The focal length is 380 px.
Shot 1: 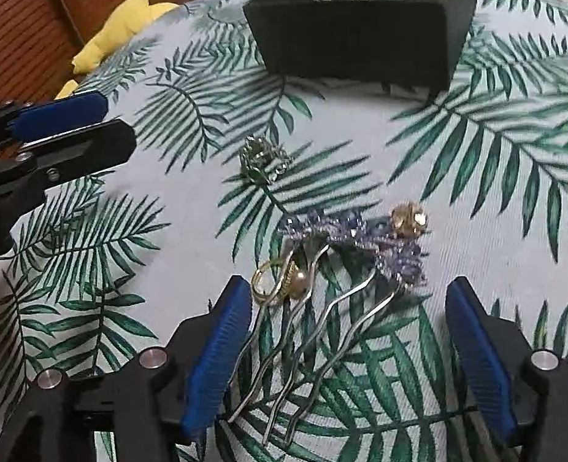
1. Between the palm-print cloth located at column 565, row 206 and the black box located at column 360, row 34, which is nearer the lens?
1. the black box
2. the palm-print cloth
2. the palm-print cloth
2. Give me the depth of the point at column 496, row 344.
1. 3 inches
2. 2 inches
1. 3 inches
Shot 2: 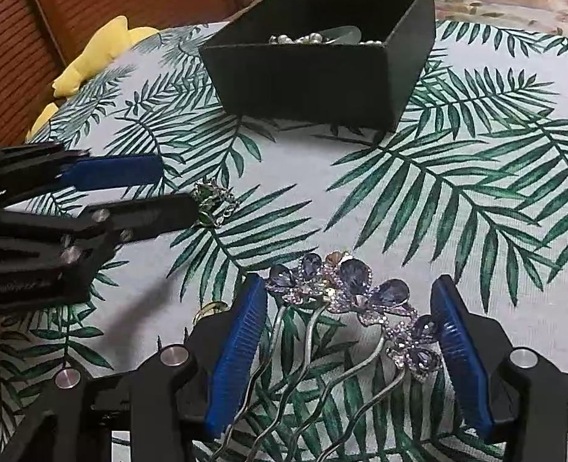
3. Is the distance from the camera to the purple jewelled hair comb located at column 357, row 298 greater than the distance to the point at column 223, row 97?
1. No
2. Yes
1. No
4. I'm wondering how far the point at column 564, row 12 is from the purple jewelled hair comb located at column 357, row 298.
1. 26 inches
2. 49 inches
2. 49 inches
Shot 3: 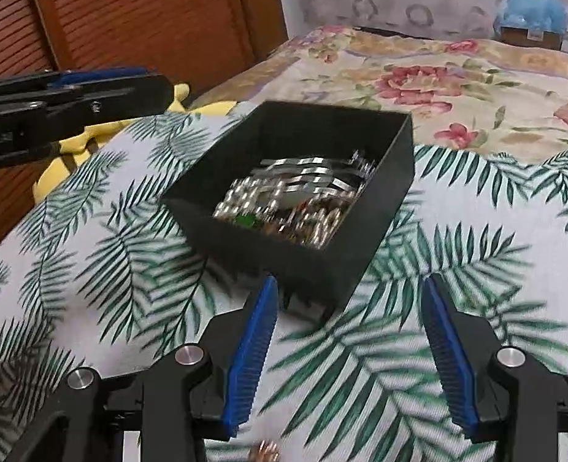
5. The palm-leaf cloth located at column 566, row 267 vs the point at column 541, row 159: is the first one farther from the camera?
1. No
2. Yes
1. No
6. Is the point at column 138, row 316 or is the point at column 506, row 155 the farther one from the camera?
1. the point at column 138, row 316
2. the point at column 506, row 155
2. the point at column 506, row 155
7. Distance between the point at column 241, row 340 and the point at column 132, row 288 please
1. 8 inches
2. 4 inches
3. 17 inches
1. 8 inches
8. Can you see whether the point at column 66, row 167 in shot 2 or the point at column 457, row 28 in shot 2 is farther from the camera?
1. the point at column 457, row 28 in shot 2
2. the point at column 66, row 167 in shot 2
1. the point at column 457, row 28 in shot 2
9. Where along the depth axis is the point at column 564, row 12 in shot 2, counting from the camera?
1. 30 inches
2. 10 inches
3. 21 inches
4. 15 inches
1. 30 inches
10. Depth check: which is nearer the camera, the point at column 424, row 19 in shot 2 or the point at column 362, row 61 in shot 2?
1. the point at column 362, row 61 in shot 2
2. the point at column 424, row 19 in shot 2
1. the point at column 362, row 61 in shot 2
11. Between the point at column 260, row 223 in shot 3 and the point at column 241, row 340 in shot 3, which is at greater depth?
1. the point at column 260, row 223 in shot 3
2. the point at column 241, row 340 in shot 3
1. the point at column 260, row 223 in shot 3
